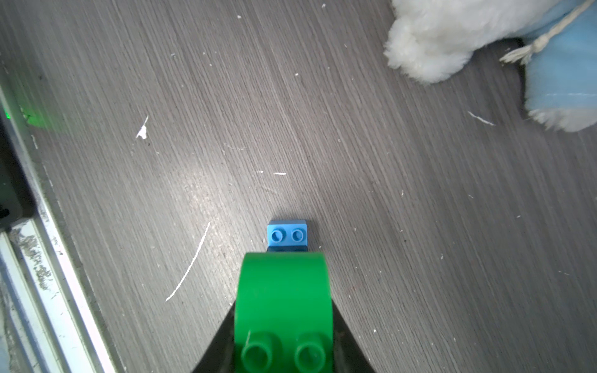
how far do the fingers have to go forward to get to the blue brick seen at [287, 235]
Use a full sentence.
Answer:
Along where the gripper points, the separation between its tips and the blue brick seen at [287, 235] is 6.9 centimetres.
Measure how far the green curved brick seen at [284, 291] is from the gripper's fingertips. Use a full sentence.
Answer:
Measured from the fingertips, the green curved brick seen at [284, 291] is 3.0 centimetres away.
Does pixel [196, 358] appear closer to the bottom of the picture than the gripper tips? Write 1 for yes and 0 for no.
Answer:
1.
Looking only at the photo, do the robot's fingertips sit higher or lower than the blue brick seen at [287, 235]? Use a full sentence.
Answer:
In the photo, the robot's fingertips appear lower than the blue brick seen at [287, 235].
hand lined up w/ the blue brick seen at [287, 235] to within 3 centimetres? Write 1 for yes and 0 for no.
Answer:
1
